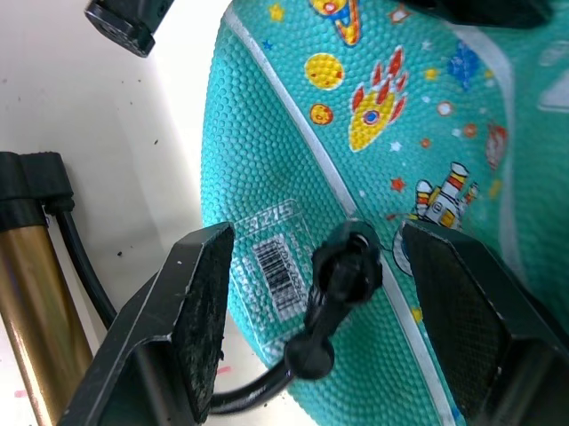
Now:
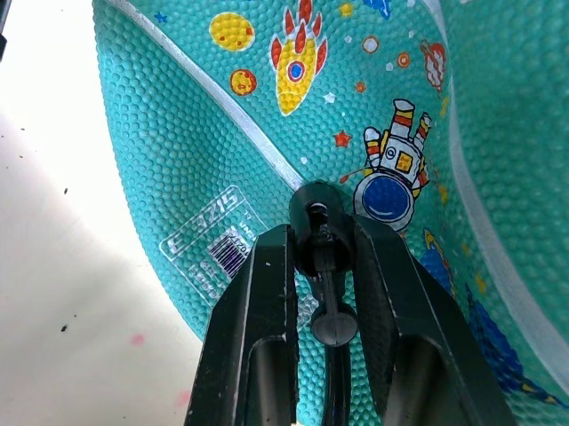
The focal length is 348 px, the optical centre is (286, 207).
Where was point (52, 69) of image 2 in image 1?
[179, 36]
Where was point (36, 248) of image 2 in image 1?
[118, 181]
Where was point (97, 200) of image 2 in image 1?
[179, 157]
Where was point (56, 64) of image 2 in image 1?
[183, 33]
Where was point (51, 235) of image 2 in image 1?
[133, 174]
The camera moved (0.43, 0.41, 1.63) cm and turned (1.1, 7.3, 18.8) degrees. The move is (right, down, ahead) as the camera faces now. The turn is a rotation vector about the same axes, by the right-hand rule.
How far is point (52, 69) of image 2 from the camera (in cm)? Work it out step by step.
Match in image 1: (179, 36)
Lens distortion: small
Corrected for the turn = (179, 36) rotated by (-1.1, -7.3, -18.8) degrees = (78, 87)
Shift in x = 78 − 52 = 26 px
Pixels from centre = 78 − 286 = -208 px
Depth = (focal length × move right − pixels from centre × move ahead) ÷ shift = (348 × 0.43 − (-208) × 1.63) ÷ 26 = (149.64 − (-339.04)) ÷ 26 = 488.68 ÷ 26 = 18.8 cm
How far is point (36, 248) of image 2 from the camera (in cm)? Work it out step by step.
Match in image 1: (118, 181)
Lens distortion: too large to triangulate
Depth ≈ 17.2 cm
